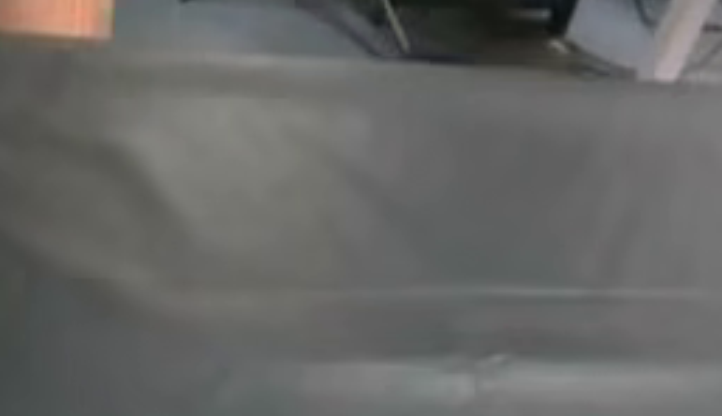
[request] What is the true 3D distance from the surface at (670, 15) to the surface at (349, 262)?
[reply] 162.2 centimetres
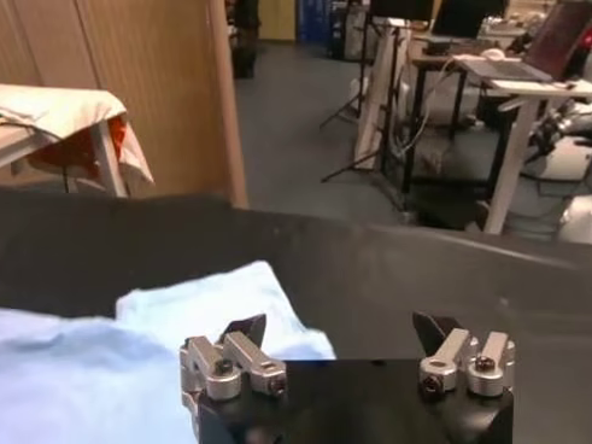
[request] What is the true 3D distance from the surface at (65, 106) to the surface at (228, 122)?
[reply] 60.0 centimetres
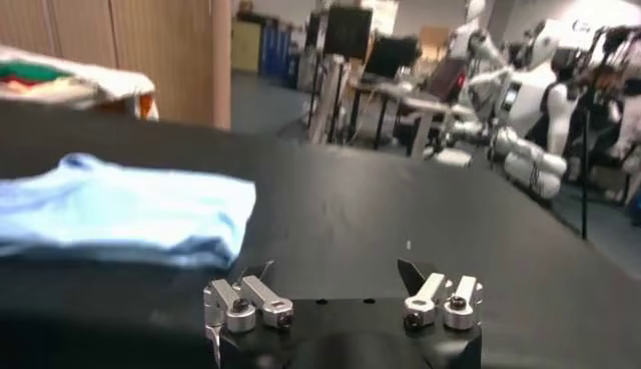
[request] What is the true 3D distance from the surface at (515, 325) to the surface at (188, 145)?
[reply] 61.4 centimetres
